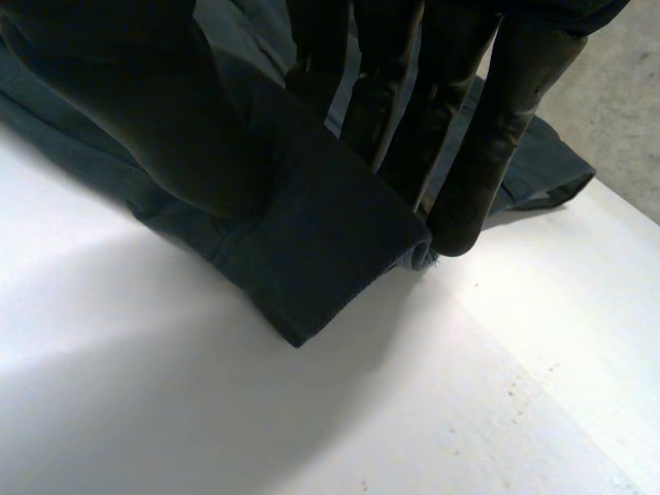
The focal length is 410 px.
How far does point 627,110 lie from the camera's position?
1.843 ft

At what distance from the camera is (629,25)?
0.544 meters

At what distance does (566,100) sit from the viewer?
60.9 centimetres

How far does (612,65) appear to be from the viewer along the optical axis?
0.564 meters

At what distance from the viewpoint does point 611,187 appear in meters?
0.590

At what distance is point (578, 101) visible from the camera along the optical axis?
0.599 meters

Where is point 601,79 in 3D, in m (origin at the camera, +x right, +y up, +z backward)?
(0.394, 0.235, -0.575)

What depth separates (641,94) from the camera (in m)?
0.548

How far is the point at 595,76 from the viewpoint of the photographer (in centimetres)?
57.9

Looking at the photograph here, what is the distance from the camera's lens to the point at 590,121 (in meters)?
0.594
